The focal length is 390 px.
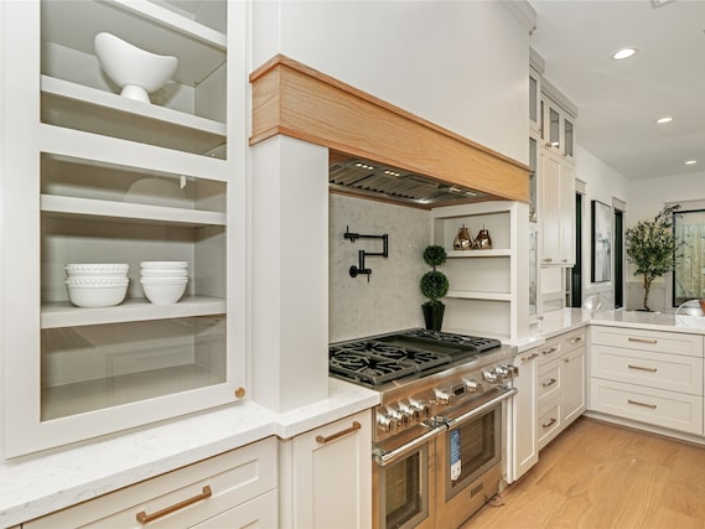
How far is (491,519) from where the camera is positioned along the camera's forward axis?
2129mm

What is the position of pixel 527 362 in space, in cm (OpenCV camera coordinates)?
(108, 60, 247)

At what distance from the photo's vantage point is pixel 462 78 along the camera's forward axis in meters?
2.05

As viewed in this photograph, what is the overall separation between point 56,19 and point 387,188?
1548 mm

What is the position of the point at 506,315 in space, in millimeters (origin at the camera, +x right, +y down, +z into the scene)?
(989, 328, 2581)

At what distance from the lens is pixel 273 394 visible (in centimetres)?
126

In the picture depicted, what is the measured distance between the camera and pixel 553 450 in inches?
118

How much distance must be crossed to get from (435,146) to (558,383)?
85.0 inches

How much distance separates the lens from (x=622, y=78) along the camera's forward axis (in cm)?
344

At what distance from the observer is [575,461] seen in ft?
9.25

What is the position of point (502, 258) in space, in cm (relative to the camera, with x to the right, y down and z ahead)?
(97, -4, 259)

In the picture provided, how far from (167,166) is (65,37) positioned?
1.36ft

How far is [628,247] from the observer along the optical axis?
22.4ft

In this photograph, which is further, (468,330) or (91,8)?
(468,330)

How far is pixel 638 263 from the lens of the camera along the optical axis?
6636 millimetres

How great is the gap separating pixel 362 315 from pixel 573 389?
6.90ft

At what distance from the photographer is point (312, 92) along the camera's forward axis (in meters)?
1.33

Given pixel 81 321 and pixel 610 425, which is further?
pixel 610 425

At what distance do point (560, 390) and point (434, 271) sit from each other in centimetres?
139

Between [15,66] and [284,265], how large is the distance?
0.83 m

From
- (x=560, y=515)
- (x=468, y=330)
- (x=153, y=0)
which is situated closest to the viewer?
(x=153, y=0)

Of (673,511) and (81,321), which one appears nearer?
(81,321)

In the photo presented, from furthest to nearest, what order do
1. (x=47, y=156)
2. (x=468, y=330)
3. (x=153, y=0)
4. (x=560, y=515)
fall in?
(x=468, y=330)
(x=560, y=515)
(x=153, y=0)
(x=47, y=156)
